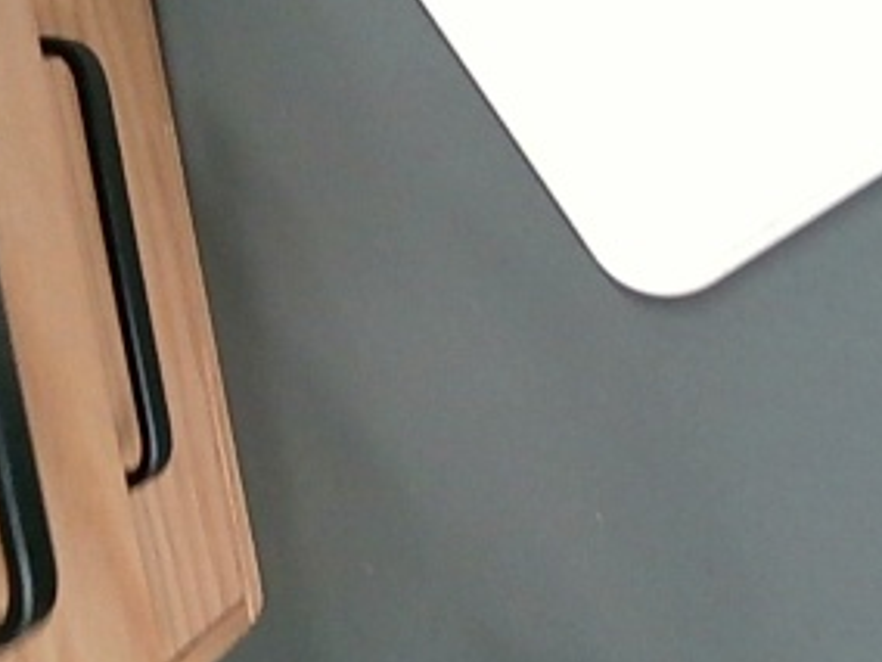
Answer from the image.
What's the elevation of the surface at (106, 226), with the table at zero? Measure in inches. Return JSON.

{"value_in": 5.0}

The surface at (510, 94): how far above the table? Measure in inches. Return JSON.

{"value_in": 0.0}

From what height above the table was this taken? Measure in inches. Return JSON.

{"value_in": 20.6}

